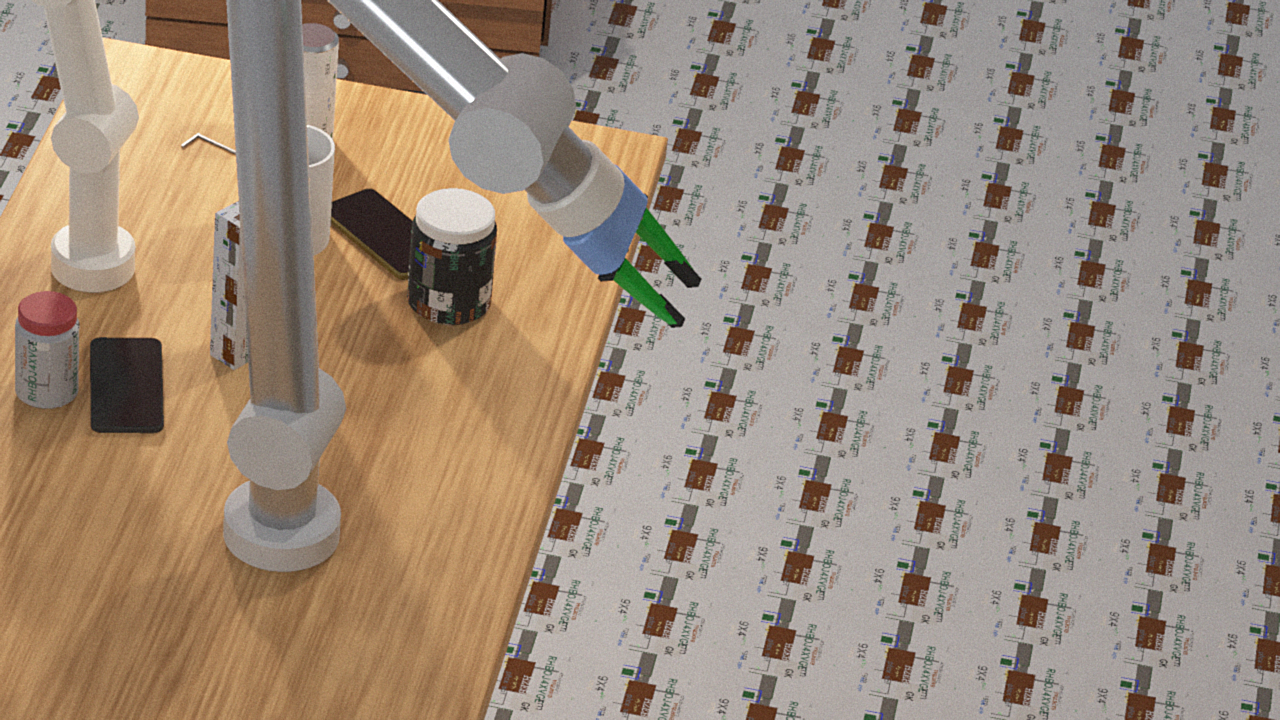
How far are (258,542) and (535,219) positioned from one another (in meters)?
0.640

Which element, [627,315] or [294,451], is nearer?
[294,451]

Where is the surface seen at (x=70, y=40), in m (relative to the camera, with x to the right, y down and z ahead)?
(-0.546, -0.306, 4.226)

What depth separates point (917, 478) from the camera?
575.6 centimetres

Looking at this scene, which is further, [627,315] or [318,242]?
[627,315]

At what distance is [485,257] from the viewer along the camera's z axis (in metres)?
4.351

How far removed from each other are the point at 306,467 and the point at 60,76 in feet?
1.735

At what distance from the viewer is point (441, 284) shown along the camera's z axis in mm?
4353

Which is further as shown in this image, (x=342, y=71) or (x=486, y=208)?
(x=342, y=71)

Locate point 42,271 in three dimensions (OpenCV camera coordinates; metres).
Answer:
(-0.596, -0.088, 4.402)

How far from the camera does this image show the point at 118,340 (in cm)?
430.9

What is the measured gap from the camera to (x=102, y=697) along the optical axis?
153.80 inches

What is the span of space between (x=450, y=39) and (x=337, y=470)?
677 millimetres

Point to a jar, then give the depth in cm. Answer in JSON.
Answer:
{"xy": [47, 350], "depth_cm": 417.7}

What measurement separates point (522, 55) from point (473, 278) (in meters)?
0.714

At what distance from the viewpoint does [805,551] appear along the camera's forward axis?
5615 mm

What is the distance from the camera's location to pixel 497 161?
11.899 feet

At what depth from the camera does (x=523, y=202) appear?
4571 mm
